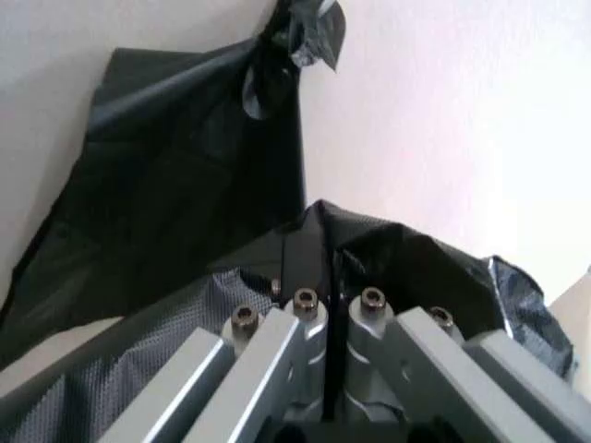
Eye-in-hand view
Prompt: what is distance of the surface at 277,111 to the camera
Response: ~13.0 inches

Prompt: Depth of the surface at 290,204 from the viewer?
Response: ~14.8 inches

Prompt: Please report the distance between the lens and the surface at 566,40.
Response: ~23.6 inches

